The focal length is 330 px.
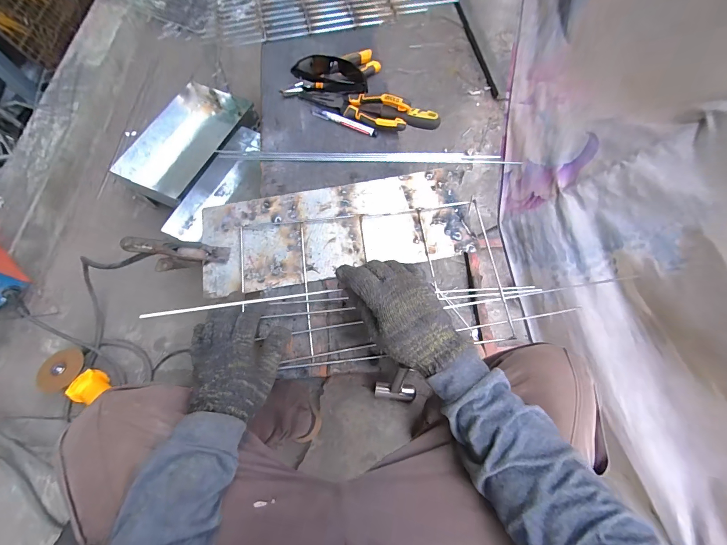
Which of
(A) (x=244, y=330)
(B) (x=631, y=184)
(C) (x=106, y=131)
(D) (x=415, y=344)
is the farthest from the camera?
(C) (x=106, y=131)

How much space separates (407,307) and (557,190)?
583 millimetres

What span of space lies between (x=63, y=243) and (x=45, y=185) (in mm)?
171

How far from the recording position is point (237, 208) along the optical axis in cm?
54.1

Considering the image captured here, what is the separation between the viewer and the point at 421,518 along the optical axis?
13.63 inches

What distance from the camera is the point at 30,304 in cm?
88.8

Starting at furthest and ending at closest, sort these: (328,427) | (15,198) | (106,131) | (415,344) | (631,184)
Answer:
(106,131) → (15,198) → (328,427) → (631,184) → (415,344)

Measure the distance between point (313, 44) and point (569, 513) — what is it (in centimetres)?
83.0

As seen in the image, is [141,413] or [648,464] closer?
[141,413]

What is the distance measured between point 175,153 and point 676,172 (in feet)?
4.009

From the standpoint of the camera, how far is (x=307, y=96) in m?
0.616

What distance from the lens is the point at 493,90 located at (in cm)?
117.0

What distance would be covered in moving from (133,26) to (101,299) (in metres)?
1.082

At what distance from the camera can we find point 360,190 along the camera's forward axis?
1.802 ft

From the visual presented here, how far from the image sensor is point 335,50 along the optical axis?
0.673 meters

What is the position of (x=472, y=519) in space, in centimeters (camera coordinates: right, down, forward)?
(11.1, 25.1, 33.4)

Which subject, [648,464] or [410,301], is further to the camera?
[648,464]

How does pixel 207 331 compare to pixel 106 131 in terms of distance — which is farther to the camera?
pixel 106 131

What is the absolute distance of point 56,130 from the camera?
1.017m

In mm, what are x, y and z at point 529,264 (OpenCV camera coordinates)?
(392, -18, 777)

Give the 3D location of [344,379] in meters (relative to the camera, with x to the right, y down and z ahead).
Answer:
(-0.049, 0.276, 0.847)

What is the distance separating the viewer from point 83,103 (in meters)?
1.056

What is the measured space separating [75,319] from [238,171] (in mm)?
591
